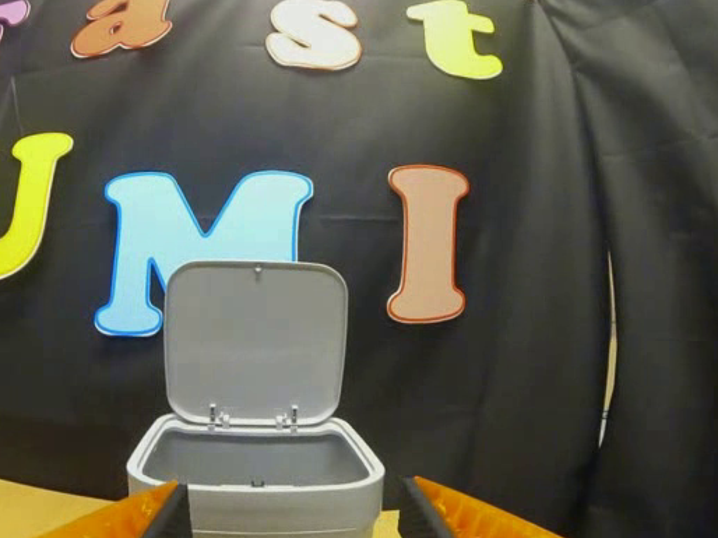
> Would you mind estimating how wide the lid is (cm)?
19.1 cm
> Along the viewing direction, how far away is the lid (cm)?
46.0 cm
